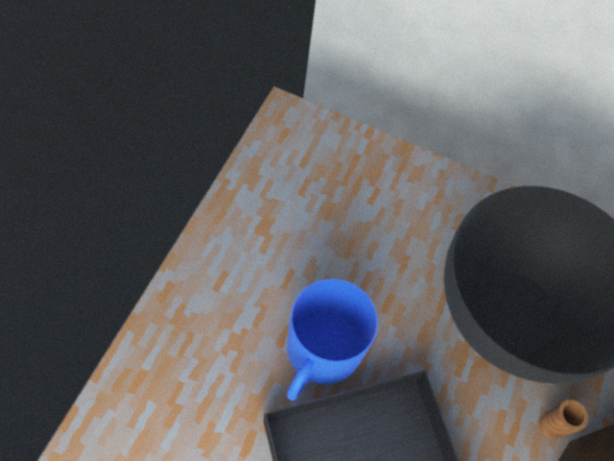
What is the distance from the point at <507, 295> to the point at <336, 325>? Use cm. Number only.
21.4

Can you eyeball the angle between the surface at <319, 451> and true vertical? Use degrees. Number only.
90

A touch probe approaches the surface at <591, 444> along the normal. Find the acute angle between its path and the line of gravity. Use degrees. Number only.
90

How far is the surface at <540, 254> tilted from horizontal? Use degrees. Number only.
48

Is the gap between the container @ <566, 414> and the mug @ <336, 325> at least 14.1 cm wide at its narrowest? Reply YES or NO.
YES

